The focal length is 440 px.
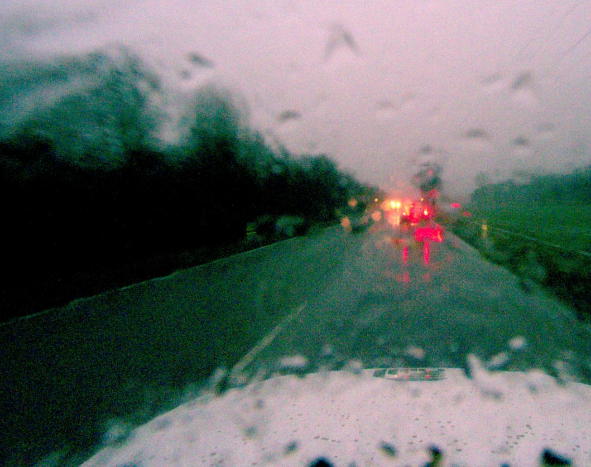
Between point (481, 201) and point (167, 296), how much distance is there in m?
12.3

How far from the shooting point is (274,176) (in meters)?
35.2

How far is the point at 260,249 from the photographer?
55.1 feet

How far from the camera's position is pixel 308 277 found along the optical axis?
9.80 metres

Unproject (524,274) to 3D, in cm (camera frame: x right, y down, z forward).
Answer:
(475, 87, 840)

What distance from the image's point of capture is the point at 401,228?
22.1 meters

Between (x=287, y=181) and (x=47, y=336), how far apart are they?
3186 centimetres

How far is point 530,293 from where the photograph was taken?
6.78m

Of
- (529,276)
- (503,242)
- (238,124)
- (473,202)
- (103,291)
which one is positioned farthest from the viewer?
(238,124)

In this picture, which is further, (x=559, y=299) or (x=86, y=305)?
(x=86, y=305)

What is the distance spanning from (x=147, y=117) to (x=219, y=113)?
329cm

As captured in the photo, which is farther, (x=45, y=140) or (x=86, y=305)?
(x=45, y=140)

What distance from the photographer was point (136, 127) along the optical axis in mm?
27924

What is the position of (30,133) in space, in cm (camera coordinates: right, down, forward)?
(-697, -277, 1402)

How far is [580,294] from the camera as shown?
622 cm

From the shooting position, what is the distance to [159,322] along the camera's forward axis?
6646 mm

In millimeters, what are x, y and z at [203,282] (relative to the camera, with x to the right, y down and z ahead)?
(-1714, 951, 9611)

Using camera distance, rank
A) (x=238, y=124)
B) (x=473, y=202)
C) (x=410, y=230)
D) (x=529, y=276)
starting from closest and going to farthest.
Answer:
(x=529, y=276) < (x=473, y=202) < (x=410, y=230) < (x=238, y=124)

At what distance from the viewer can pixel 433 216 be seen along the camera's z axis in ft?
71.3

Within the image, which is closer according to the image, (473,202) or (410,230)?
(473,202)

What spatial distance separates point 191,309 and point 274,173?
28287 mm

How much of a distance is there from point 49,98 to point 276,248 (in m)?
7.66

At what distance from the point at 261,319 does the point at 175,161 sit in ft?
56.3
